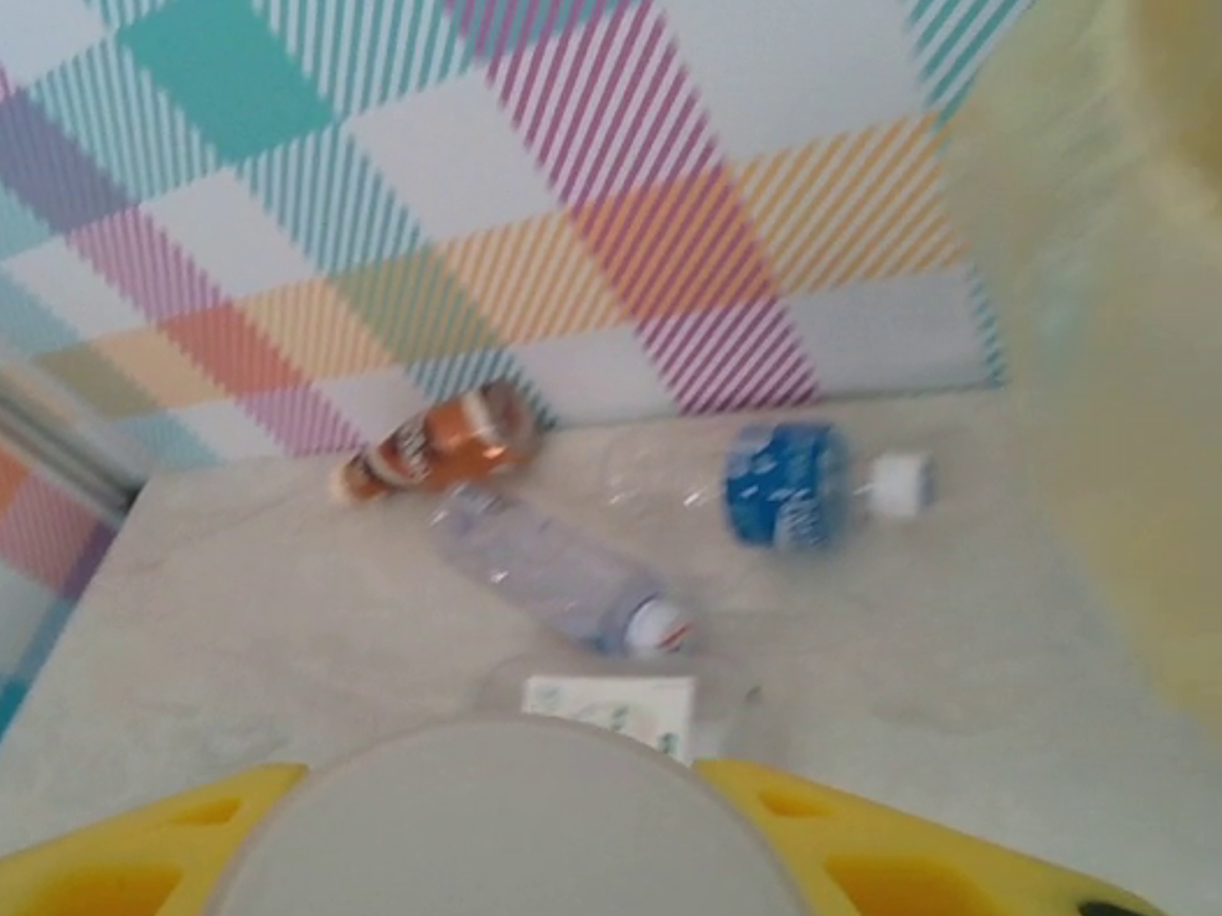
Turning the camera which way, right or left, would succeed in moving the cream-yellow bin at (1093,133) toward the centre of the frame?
right
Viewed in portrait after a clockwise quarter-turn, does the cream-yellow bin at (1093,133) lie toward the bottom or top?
bottom
